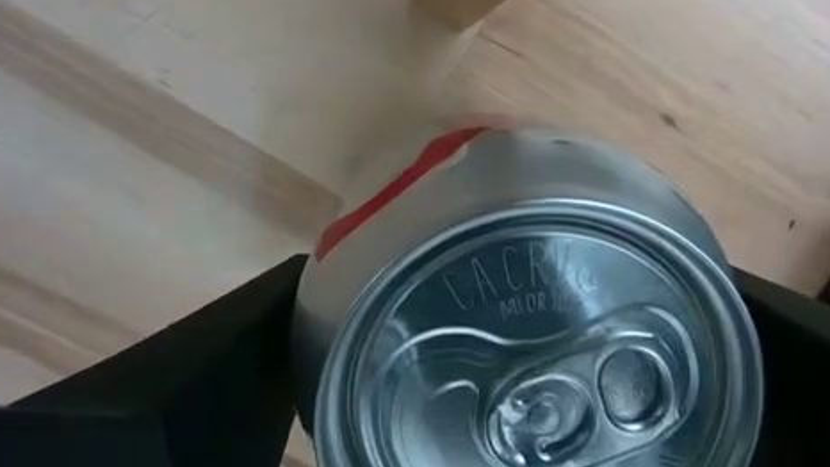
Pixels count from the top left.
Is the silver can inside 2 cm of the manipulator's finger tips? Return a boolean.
False

